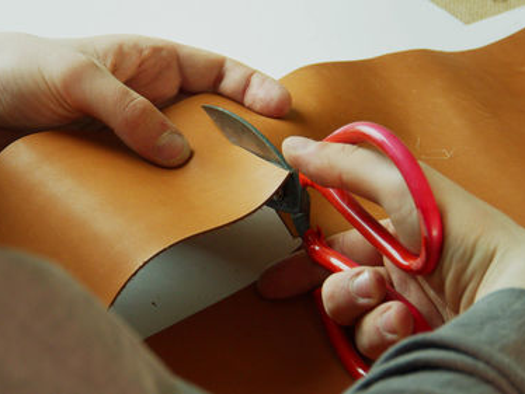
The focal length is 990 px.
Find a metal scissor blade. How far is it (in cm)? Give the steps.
Position in the image: (271, 154)
Edge pixels: (214, 105), (308, 227)
Apparent span = √((308 - 214)² + (227 - 105)²) = 154 px
Actual span ≈ 7.6 cm
Depth = focal length · actual span / apparent span = 990 · 7.6 / 154 = 48.9 cm
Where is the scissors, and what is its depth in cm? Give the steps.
Position in the image: (351, 212)
Edge pixels: (214, 105), (430, 327)
Apparent span = √((430 - 214)² + (327 - 105)²) = 310 px
Actual span ≈ 14.4 cm
Depth = focal length · actual span / apparent span = 990 · 14.4 / 310 = 46.0 cm
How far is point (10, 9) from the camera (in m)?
0.673
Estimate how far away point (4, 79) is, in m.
0.534
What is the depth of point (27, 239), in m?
0.474
